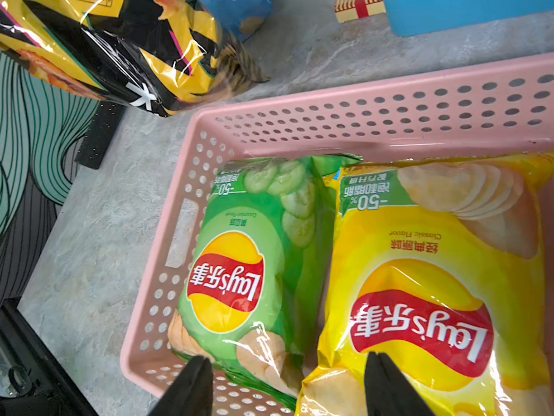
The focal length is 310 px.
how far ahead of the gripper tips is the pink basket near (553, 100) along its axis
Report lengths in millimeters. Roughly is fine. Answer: 143 millimetres
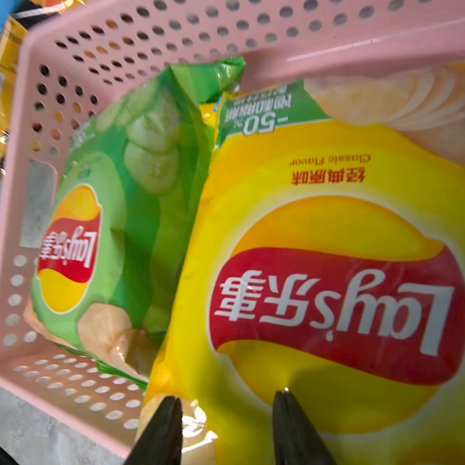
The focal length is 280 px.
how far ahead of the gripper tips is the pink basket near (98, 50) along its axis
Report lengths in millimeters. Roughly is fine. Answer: 201 millimetres
